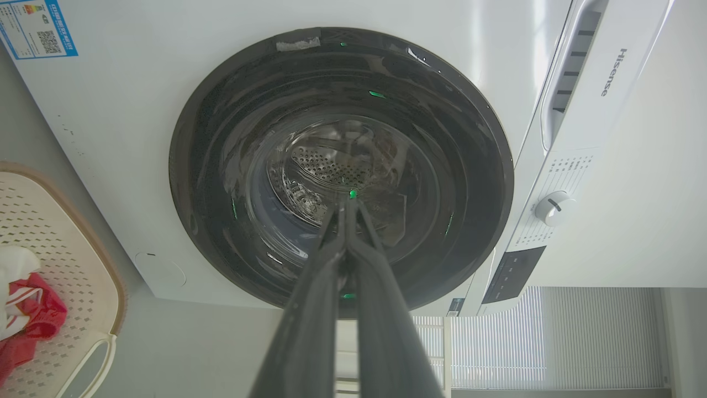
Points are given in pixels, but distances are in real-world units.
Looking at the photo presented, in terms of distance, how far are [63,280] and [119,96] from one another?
0.932 ft

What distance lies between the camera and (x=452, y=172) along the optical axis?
0.381 metres

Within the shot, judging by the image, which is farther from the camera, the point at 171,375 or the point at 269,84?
the point at 171,375

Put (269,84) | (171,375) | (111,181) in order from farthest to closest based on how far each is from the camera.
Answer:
(171,375) → (111,181) → (269,84)

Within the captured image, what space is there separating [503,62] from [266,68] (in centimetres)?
27.9

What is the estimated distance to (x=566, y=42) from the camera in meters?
0.311

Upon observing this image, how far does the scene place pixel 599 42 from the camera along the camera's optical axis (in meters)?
0.309

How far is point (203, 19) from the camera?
0.317 m

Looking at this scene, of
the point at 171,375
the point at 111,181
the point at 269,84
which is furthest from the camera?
the point at 171,375

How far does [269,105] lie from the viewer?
336mm

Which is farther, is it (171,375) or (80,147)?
(171,375)

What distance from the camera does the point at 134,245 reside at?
52.9 cm

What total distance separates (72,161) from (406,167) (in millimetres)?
559

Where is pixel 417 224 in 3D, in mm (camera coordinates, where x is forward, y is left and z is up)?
(466, -111, -57)

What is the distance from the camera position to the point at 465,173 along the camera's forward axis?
0.376 metres

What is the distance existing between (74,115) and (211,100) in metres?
0.251

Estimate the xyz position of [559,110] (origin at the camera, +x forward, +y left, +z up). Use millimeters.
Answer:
(358, -278, 109)

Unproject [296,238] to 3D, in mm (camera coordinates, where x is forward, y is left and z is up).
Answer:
(511, 105, -89)

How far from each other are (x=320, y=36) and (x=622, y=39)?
1.182 ft

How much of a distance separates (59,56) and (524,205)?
2.406 feet

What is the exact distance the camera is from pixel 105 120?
1.298 ft

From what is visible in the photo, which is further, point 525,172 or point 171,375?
point 171,375

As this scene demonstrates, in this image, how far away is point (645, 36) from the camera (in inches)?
11.98
